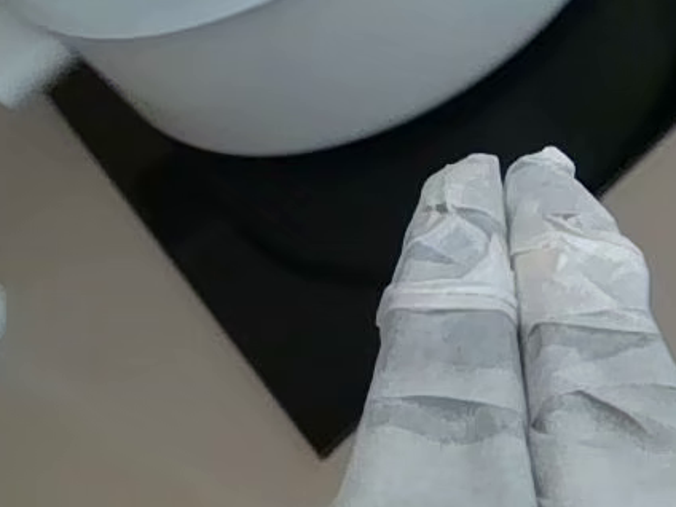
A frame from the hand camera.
### How far does the camera sit from the spot at (365,15)? Reply in plain English.
Around 17 inches.

### How far is the spot at (640,190) from where the picture was taken? Reply in plain English.
Looks like 17 inches.

### checking depth order, the spot at (168,198) or the spot at (324,474) nearer the camera? Reply in plain English.
That's the spot at (324,474).

### What's the distance to the spot at (129,458) from the camera position? Reply in plain English.
Maybe 19 inches.

### The spot at (415,32) — depth? Reply in plain English.
It's roughly 18 inches from the lens.

### Straight-line distance, the spot at (640,190) to the spot at (365,15)? Reply in plain English.
Around 5 inches, point to point.

